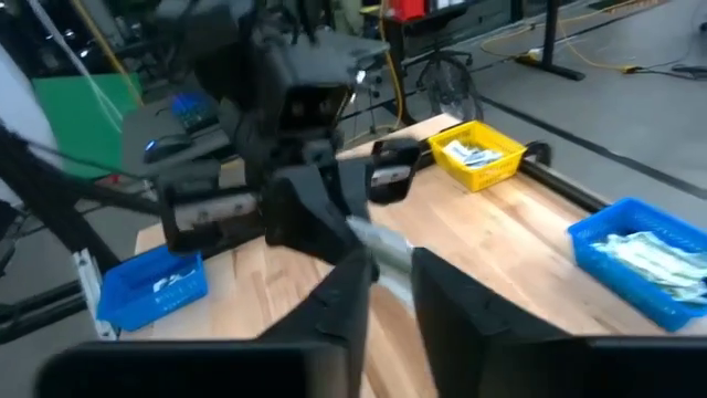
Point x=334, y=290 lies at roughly 76 millimetres from the camera.
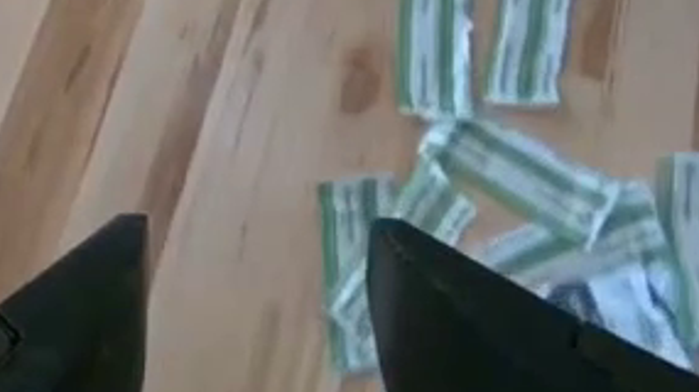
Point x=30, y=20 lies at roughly 349 millimetres from the camera.
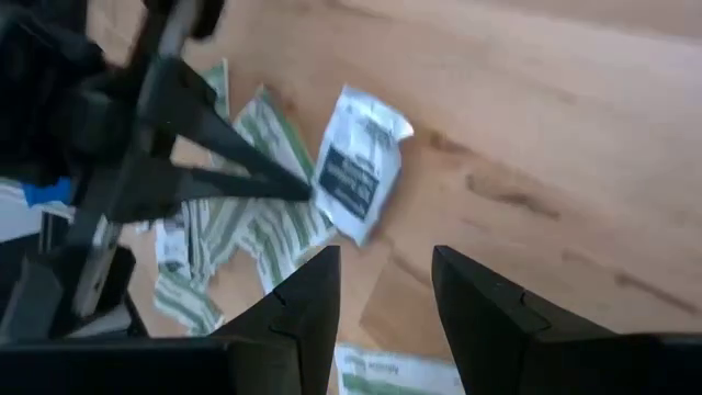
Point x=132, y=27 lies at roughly 344 millimetres from the camera.
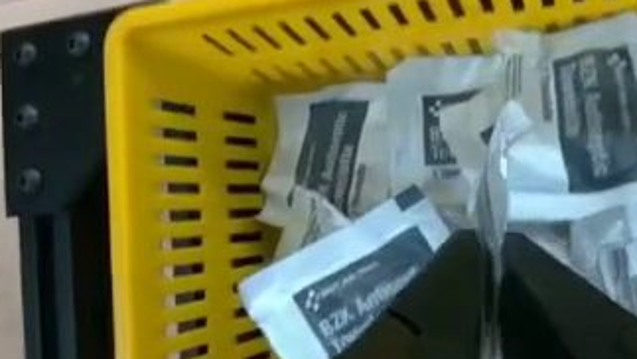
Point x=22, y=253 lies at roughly 215 millimetres from the camera.
